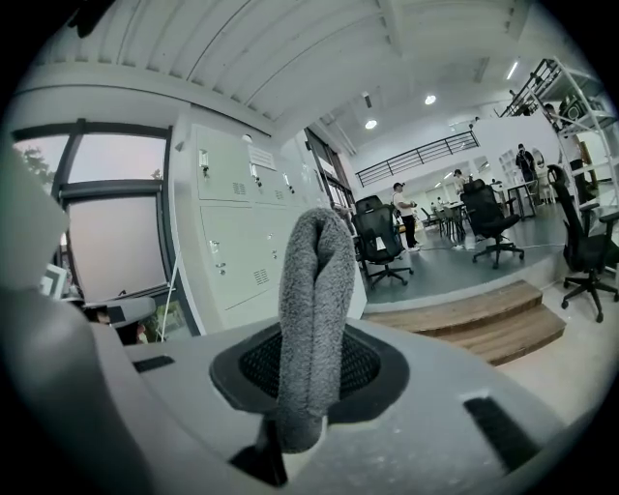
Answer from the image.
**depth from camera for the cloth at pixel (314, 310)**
I'd say 7.0 cm.

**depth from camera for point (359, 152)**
I'd say 569.1 cm.

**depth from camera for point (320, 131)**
I'd say 427.1 cm.

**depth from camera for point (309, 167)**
I'd say 144.5 cm.

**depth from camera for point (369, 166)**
I'd say 567.1 cm.

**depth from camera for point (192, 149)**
I'd say 48.8 cm.

